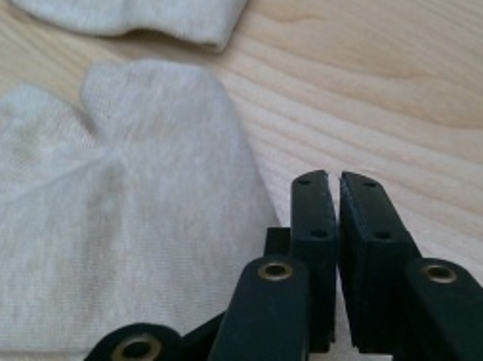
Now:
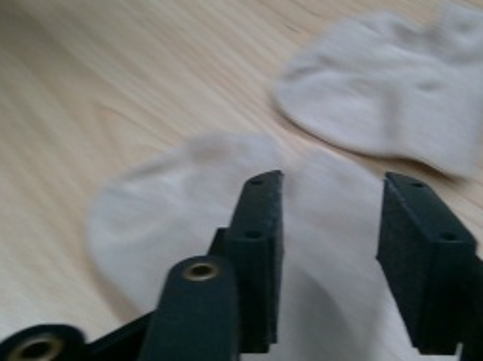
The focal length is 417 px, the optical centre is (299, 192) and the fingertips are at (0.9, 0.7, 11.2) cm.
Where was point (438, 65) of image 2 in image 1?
out of view
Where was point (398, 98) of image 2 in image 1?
out of view
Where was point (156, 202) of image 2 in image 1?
out of view
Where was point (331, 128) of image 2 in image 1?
[69, 14]
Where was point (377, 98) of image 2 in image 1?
out of view
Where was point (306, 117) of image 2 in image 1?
[41, 4]
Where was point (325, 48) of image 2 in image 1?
out of view
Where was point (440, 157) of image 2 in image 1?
[180, 23]
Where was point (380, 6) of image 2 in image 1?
out of view
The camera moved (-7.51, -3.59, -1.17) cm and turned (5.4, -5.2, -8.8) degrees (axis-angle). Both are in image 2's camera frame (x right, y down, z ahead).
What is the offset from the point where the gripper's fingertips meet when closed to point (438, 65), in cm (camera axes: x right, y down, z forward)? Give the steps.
Match in image 1: out of view, so can't triangulate
Depth ≈ 18.1 cm
Right of the camera = (x - centre x) × depth / focal length = (438 - 299) × 18.1 / 417 = 6.0 cm
Down from the camera = (y - centre y) × depth / focal length = (65 - 192) × 18.1 / 417 = -5.5 cm
Offset = (right, down, depth) - fingertips = (6.0, -5.5, 18.1) - (0.9, 0.7, 11.2) = (5.1, -6.2, 6.9) cm
Between the fingers? no
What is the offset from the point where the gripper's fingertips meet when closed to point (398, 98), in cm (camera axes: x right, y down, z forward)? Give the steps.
Match in image 1: out of view, so can't triangulate
Depth ≈ 17.6 cm
Right of the camera = (x - centre x) × depth / focal length = (398 - 299) × 17.6 / 417 = 4.2 cm
Down from the camera = (y - centre y) × depth / focal length = (98 - 192) × 17.6 / 417 = -4.0 cm
Offset = (right, down, depth) - fingertips = (4.2, -4.0, 17.6) - (0.9, 0.7, 11.2) = (3.3, -4.7, 6.4) cm
Between the fingers? no
